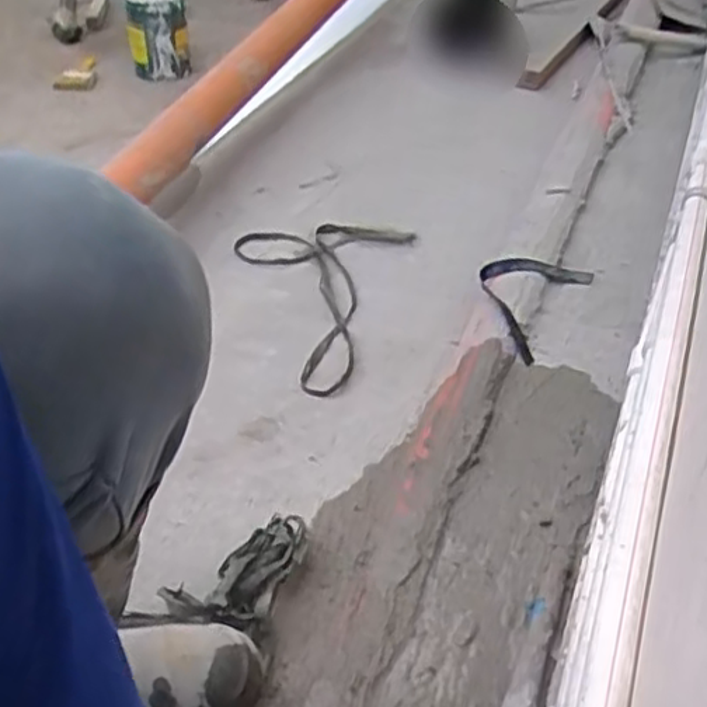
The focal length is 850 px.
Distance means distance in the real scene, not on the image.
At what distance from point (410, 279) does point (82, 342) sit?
0.82 meters

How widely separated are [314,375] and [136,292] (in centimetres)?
65.3

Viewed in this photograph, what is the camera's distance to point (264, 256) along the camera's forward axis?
121.4cm

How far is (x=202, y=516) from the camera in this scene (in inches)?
33.50

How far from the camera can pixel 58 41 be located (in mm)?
2091

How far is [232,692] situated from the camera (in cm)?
64.5

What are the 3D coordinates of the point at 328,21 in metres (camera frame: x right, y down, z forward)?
(-0.058, -0.768, 1.993)

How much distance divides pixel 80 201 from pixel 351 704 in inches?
20.02

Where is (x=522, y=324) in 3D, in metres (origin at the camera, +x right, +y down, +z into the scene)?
(0.213, -0.035, 1.079)

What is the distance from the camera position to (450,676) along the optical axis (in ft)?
2.40

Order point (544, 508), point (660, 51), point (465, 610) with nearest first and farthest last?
point (465, 610), point (544, 508), point (660, 51)

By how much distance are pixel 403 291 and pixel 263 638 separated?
548 mm

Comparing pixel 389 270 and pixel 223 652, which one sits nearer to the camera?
pixel 223 652

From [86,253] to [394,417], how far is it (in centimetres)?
64.1

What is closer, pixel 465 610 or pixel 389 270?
pixel 465 610

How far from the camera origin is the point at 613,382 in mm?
1039

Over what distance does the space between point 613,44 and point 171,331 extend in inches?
61.35

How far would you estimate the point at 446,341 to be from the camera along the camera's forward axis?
107.8 cm

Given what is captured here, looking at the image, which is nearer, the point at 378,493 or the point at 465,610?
the point at 465,610

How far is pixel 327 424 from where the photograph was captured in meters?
0.96

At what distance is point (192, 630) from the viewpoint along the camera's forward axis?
2.275 feet

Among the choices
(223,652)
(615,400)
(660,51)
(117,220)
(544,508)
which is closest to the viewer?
(117,220)

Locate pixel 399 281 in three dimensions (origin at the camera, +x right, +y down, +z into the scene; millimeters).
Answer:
(62, -97, 1159)
